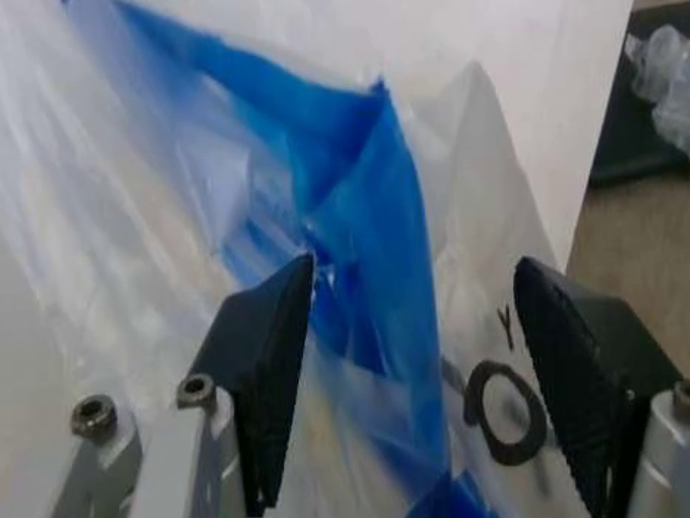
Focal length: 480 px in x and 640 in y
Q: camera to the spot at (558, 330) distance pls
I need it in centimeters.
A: 11.3 centimeters
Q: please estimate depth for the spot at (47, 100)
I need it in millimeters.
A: 230 millimeters
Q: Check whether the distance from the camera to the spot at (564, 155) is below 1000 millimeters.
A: yes
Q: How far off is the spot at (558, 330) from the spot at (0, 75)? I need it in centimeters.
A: 23.7 centimeters
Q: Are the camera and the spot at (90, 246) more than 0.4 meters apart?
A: no
